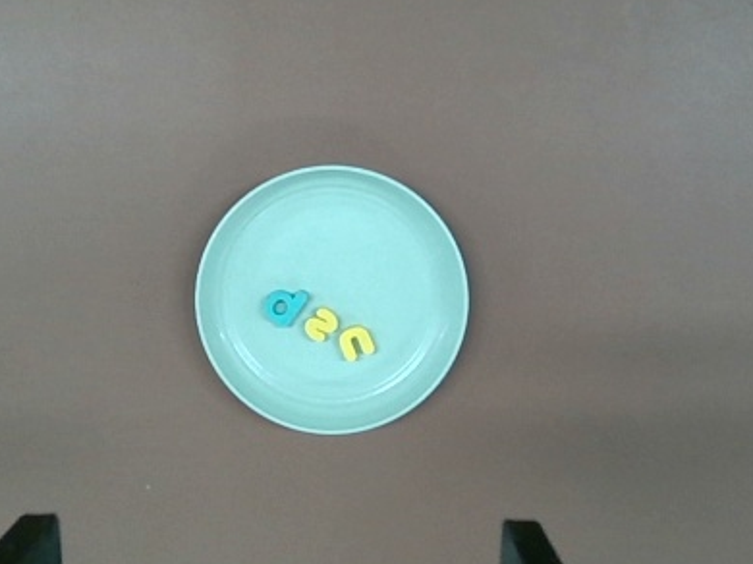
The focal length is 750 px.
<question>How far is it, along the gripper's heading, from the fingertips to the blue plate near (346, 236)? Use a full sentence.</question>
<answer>Projected onto the approach axis, the distance from the fingertips to the blue plate near (346, 236) comes to 15.7 inches.</answer>
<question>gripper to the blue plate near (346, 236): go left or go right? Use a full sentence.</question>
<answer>Relative to the gripper, the blue plate near (346, 236) is on the right.</answer>
